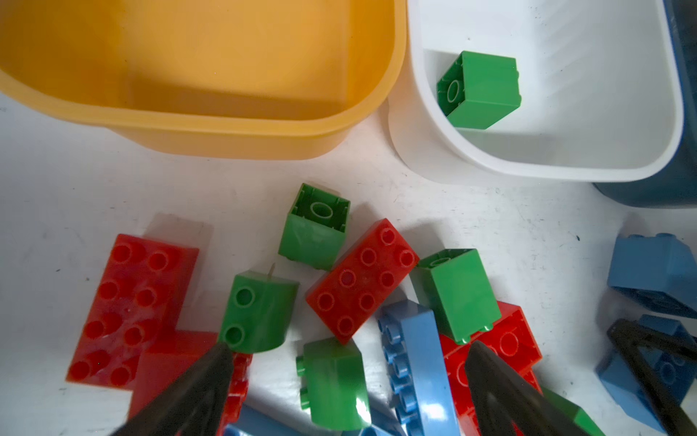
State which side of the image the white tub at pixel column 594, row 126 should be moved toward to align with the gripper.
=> left
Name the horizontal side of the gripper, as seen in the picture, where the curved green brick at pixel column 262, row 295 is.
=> left
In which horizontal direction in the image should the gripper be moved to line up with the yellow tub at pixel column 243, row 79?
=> left
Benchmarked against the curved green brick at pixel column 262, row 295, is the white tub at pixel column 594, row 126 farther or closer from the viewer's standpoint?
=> farther
